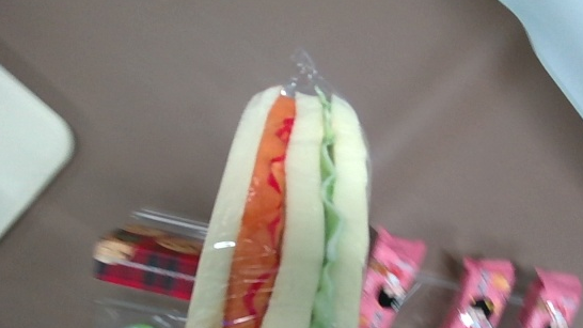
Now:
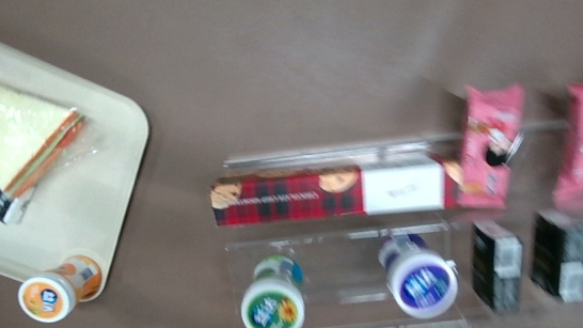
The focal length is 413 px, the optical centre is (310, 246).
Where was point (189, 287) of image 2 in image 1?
[51, 322]
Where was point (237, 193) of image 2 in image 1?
[127, 254]
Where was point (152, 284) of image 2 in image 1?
[10, 306]
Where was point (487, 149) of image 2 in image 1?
[381, 289]
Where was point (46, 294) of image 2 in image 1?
out of view
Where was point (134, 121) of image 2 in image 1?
[57, 139]
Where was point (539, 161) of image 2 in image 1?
[427, 311]
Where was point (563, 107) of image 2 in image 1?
[458, 272]
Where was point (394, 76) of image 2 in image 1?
hidden
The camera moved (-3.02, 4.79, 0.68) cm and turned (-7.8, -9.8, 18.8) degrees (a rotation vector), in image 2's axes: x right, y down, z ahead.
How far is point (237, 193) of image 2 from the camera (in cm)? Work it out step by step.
Match in image 1: (127, 254)
Lens distortion: small
Corrected for the turn = (127, 254) rotated by (7.8, 9.8, -18.8) degrees = (208, 244)
Parallax in y = 244 - 193 = 51 px
Pixels from centre = 244 - 246 = -2 px
Depth = (focal length * move down - pixels from centre * move ahead) / parallax = (413 * 4.79 - (-2) * 0.68) / 51 = (1978.27 - (-1.36)) / 51 = 1979.63 / 51 = 38.8 cm
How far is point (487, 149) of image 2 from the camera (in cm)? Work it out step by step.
Match in image 1: (381, 289)
Lens distortion: small
Corrected for the turn = (381, 289) rotated by (7.8, 9.8, -18.8) degrees = (457, 196)
Parallax in y = 196 - 149 = 47 px
Pixels from centre = 196 - 246 = -50 px
Depth = (focal length * move down - pixels from centre * move ahead) / parallax = (413 * 4.79 - (-50) * 0.68) / 47 = (1978.27 - (-34)) / 47 = 2012.27 / 47 = 42.8 cm
